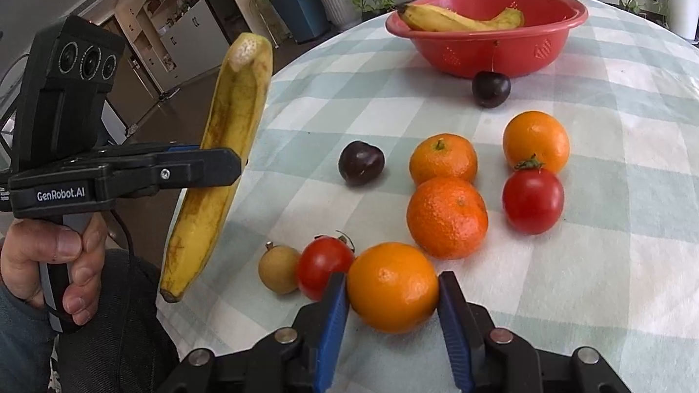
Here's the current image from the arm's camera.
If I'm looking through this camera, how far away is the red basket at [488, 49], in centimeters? 19.0 centimeters.
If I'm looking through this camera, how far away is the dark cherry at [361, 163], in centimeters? 18.3 centimeters.
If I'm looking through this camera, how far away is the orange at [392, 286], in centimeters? 10.1 centimeters.
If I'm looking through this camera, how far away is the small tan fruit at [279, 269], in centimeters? 14.7 centimeters.
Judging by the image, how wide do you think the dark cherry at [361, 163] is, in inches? 1.2 inches.
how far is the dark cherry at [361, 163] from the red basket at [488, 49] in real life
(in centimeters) 12.6 centimeters.
